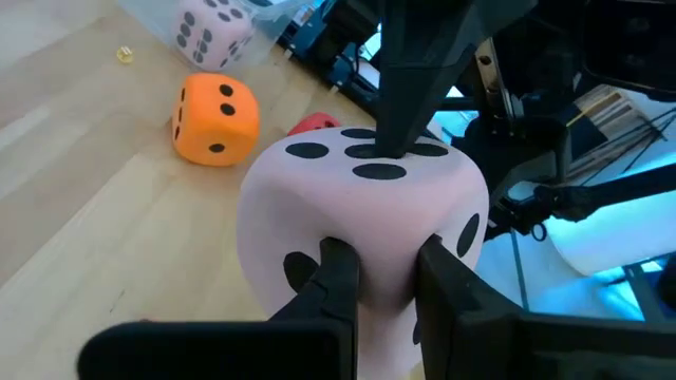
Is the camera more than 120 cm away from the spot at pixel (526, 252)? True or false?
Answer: true
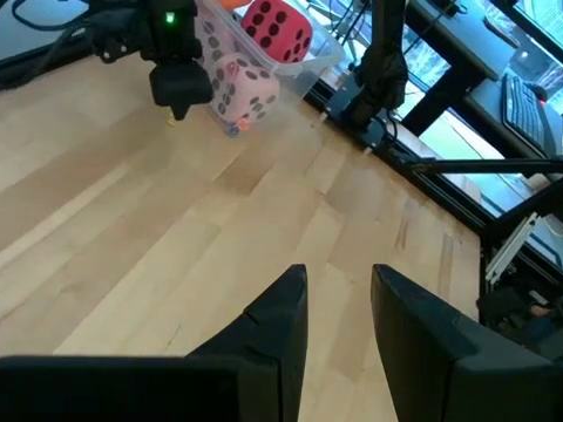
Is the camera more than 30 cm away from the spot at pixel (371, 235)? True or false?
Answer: true
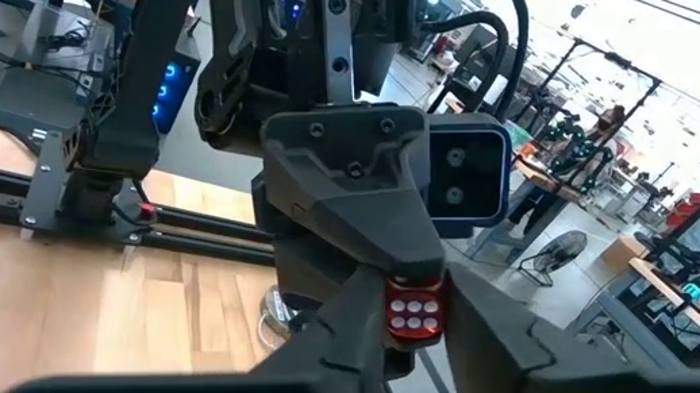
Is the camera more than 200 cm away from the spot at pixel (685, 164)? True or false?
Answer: true
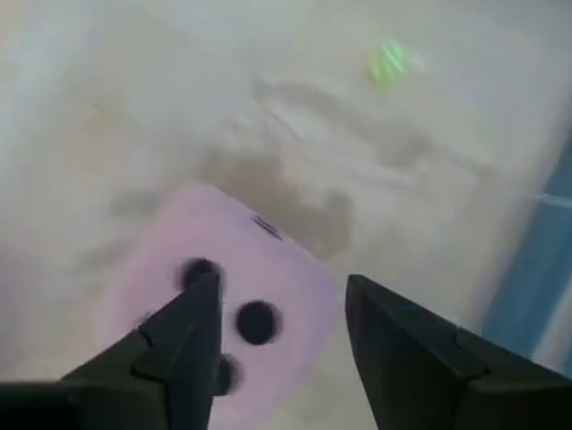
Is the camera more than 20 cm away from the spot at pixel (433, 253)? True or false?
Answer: true
